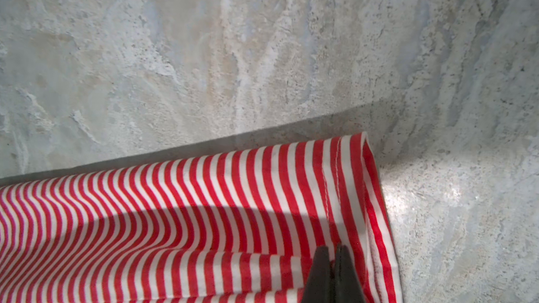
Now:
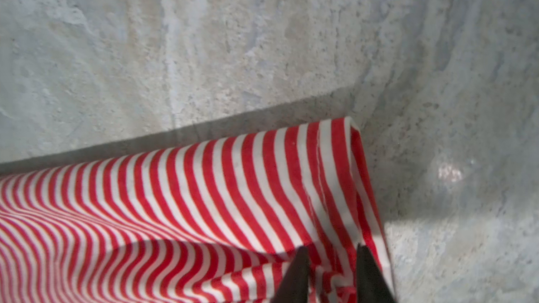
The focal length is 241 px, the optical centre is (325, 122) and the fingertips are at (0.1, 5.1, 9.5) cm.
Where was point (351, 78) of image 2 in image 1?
[382, 128]
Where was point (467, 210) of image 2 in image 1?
[472, 235]
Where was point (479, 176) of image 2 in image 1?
[481, 208]
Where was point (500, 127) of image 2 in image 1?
[497, 171]
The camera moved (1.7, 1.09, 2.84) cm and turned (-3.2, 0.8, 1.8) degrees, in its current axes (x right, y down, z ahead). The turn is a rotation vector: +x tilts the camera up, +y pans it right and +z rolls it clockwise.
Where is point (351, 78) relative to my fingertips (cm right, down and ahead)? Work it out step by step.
In image 1: (382, 128)
Lens distortion: small, but non-square pixels can throw off triangulation
Estimated depth ≈ 9.3 cm
Right of the camera = (x - centre x) × depth / focal length = (351 - 325) × 9.3 / 241 = 1.0 cm
Down from the camera = (y - centre y) × depth / focal length = (78 - 122) × 9.3 / 241 = -1.7 cm
From the fingertips = (right, down, depth) - fingertips = (1.0, -1.7, 9.3) - (0.1, 5.1, 9.5) = (0.9, -6.8, -0.2) cm
If I closed now, would that point be between the fingertips? no
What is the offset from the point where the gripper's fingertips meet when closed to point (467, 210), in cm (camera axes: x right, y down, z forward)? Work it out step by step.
In image 1: (472, 235)
Lens distortion: small
With the camera's turn undone = (472, 235) rotated by (3.2, -0.8, -1.8) degrees = (467, 214)
Disparity in y = 214 - 210 = 4 px, too small to triangulate
Estimated depth ≈ 10.0 cm
Right of the camera ≈ 5.9 cm
Down from the camera ≈ 3.4 cm
From the fingertips = (right, down, depth) - fingertips = (5.9, 3.4, 10.0) - (0.1, 5.1, 9.5) = (5.8, -1.7, 0.5) cm
If I closed now, would that point be between the fingertips? no
